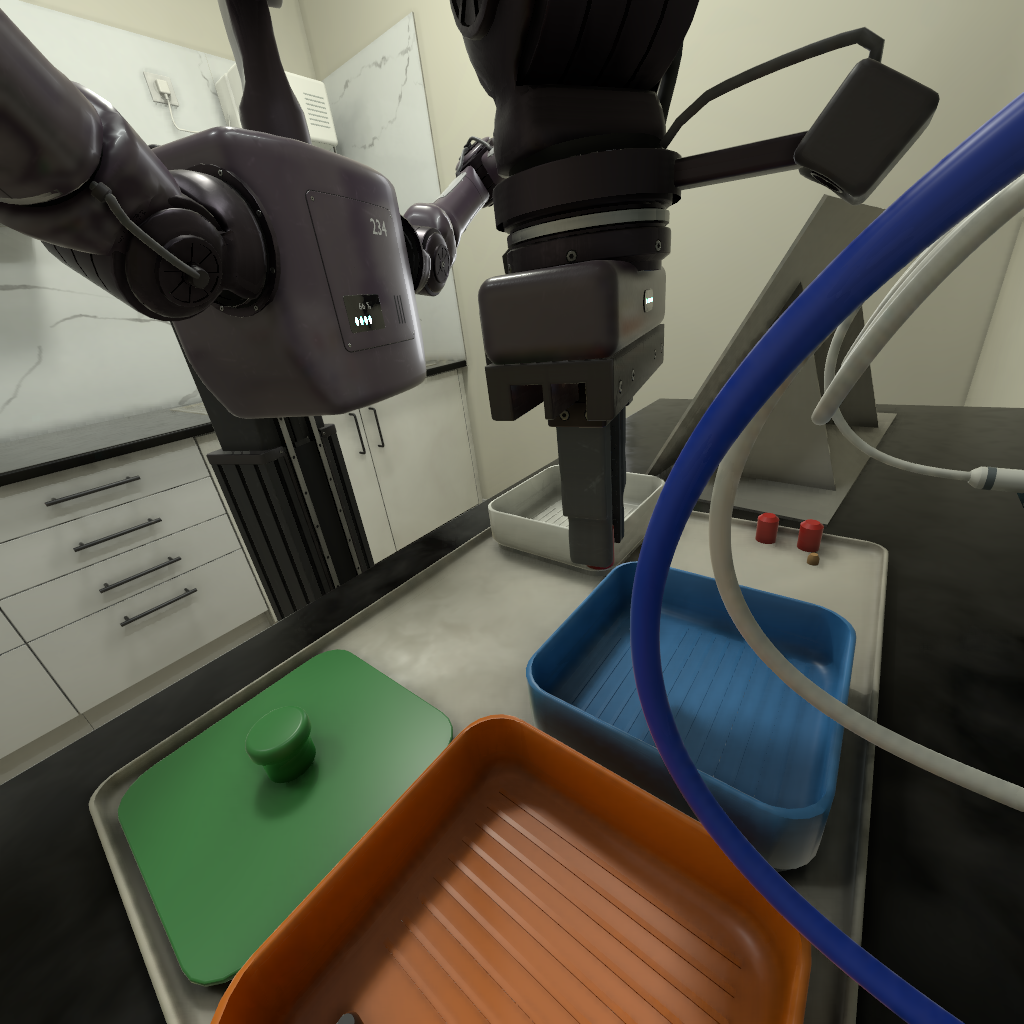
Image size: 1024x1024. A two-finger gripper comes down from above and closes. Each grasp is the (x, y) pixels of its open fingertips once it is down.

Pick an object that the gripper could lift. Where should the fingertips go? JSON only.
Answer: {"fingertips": [[235, 790], [336, 723]]}

